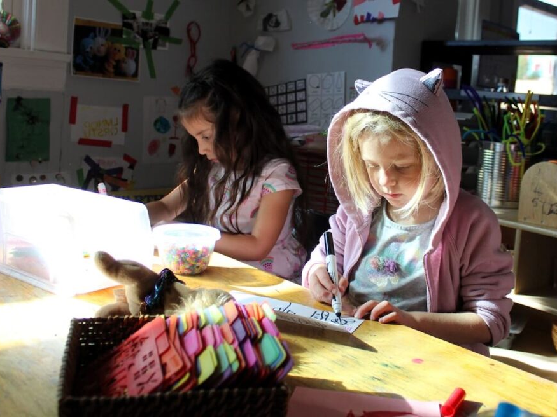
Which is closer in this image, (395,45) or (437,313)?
(437,313)

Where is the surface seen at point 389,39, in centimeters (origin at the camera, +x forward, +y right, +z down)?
(230, 40, -61)

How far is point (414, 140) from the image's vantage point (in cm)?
115

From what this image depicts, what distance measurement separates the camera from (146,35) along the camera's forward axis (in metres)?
2.48

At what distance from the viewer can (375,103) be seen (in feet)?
3.78

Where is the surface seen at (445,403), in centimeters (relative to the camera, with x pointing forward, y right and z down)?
(77, 20, 23)

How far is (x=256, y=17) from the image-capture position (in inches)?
108

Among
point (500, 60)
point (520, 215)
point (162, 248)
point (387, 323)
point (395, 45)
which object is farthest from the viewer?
point (500, 60)

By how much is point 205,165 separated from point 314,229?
1.25ft

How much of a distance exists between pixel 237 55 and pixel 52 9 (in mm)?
864

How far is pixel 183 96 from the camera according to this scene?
5.88 ft

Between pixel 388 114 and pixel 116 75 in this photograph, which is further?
pixel 116 75

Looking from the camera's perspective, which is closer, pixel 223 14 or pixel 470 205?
pixel 470 205

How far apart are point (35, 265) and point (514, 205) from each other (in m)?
1.54

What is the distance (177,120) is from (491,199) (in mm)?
1262

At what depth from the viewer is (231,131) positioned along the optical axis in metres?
1.75

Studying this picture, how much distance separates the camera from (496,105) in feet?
7.23

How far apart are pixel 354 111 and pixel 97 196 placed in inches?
22.2

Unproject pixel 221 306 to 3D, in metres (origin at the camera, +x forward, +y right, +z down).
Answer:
(0.84, -0.07, 0.13)

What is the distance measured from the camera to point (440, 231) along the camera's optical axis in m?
1.18

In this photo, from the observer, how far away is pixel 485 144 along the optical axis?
83.3 inches

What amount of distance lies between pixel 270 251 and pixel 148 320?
1.02 metres

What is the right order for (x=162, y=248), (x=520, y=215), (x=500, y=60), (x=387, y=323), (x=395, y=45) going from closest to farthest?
(x=387, y=323), (x=162, y=248), (x=520, y=215), (x=395, y=45), (x=500, y=60)
